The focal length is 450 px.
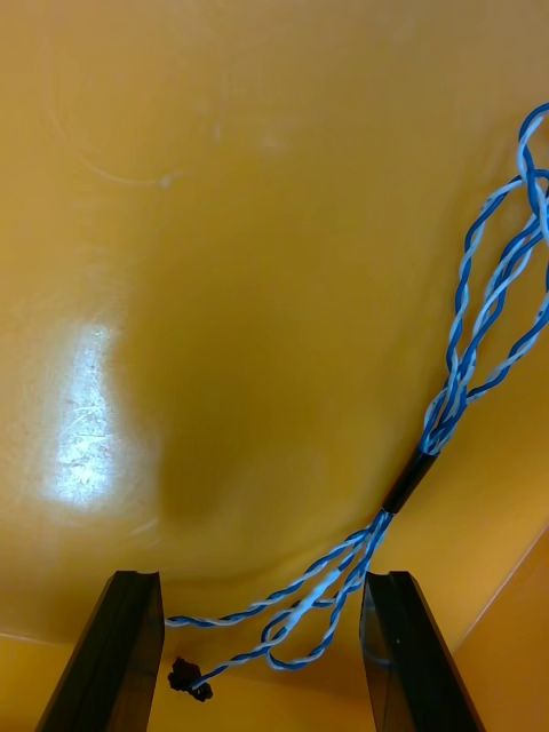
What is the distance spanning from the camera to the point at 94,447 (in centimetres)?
11.0

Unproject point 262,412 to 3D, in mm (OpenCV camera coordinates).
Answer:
(-1, 11, 108)

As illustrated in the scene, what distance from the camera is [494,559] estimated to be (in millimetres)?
130

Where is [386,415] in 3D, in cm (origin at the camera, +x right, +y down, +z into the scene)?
(2.9, 1.2, 10.9)

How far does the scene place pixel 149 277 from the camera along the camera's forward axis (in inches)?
3.72

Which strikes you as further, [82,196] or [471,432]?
[471,432]

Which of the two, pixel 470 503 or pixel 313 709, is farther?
pixel 313 709

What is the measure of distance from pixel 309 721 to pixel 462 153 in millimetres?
168

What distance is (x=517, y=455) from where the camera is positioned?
0.116 m

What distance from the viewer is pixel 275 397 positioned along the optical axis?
0.106 m

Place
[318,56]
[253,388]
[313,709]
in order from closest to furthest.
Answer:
[318,56], [253,388], [313,709]

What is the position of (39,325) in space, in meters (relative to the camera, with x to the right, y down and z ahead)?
(-0.049, -0.009, 0.098)

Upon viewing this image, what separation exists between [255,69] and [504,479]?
113mm

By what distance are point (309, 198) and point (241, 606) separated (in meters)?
0.114

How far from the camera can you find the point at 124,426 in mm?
108

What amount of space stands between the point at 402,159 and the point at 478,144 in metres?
0.015

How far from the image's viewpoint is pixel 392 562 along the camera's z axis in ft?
0.421

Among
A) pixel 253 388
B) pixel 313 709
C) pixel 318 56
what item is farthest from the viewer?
pixel 313 709

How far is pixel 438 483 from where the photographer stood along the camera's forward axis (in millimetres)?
118

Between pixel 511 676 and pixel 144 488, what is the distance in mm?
117

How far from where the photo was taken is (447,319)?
100 mm

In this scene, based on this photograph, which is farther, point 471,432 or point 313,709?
point 313,709
